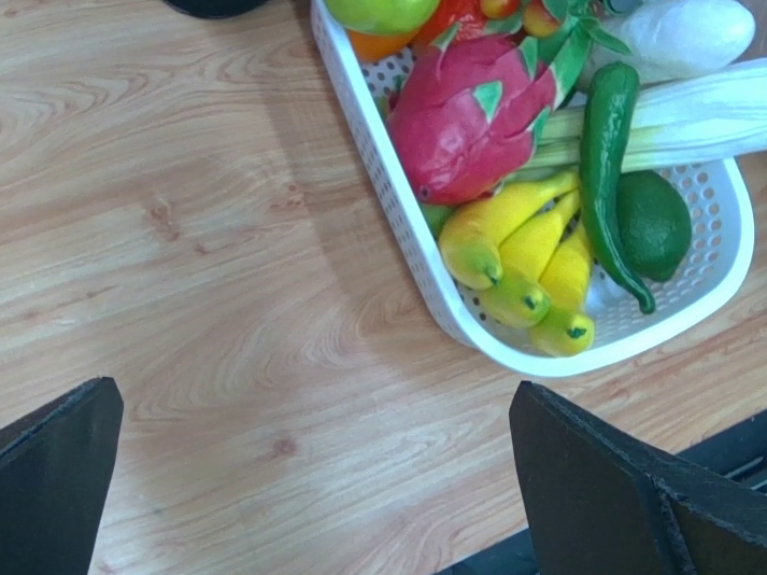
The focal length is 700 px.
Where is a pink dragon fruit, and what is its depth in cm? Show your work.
Pixel: (462, 111)
Edges: (420, 198), (511, 41)
Size in the image = √((511 - 420)² + (198 - 41)²) = 181 px
Real size ≈ 11.0 cm
Distance = focal length × real size / size in the image = 700 × 11.0 / 181 = 42.5 cm
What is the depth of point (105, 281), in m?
0.45
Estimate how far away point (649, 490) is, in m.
0.09
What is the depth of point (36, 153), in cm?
45.1
